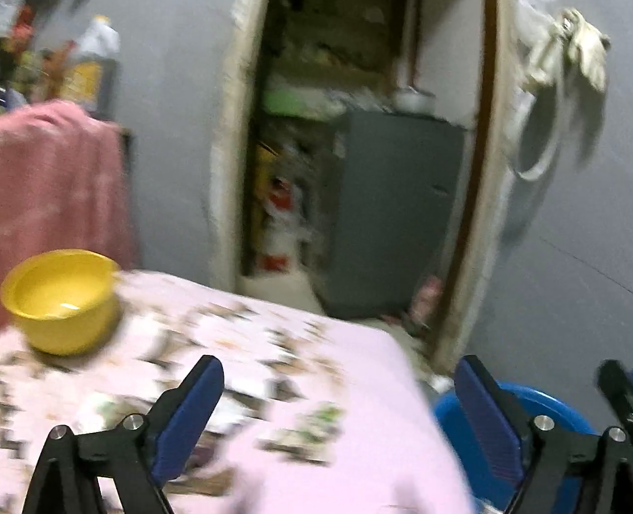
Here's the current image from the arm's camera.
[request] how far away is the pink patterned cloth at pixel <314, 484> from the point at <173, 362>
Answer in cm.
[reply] About 16.2 cm, straight-line.
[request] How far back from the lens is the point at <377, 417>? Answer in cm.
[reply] It's roughly 22.2 cm from the lens.
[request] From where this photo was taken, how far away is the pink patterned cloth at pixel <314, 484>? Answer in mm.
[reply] I'd estimate 160 mm.
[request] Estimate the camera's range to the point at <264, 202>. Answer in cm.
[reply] Around 154.8 cm.
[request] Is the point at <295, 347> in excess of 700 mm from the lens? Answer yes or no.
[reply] No
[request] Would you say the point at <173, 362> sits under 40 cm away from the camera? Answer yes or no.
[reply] Yes
